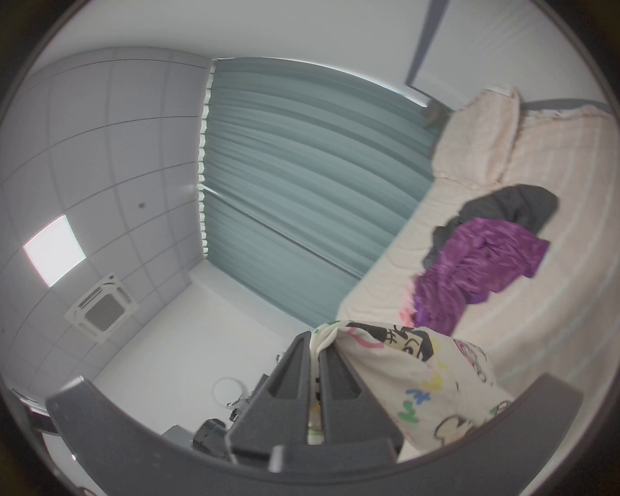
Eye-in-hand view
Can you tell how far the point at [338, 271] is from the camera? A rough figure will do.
2.04 m

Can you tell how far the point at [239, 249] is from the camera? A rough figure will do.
2.55 m

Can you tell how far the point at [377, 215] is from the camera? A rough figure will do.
1.51 m

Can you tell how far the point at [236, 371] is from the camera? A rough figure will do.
2.24 m

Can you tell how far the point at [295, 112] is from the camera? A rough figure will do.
1.27 m

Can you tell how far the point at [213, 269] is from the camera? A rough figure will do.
3.10 m

